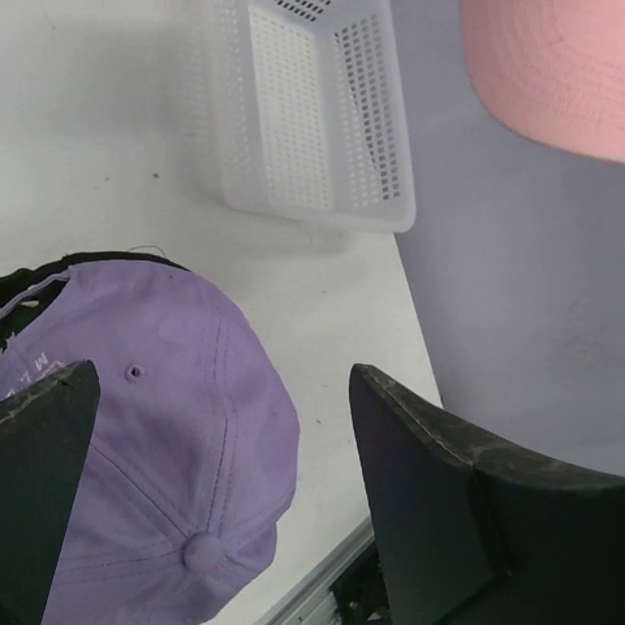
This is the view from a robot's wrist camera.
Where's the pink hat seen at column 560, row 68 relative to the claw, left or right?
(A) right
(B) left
A
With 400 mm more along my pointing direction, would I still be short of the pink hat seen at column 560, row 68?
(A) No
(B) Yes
A
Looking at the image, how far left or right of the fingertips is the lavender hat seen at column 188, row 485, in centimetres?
1.4 cm left
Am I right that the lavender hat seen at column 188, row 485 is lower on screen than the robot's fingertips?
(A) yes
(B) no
A
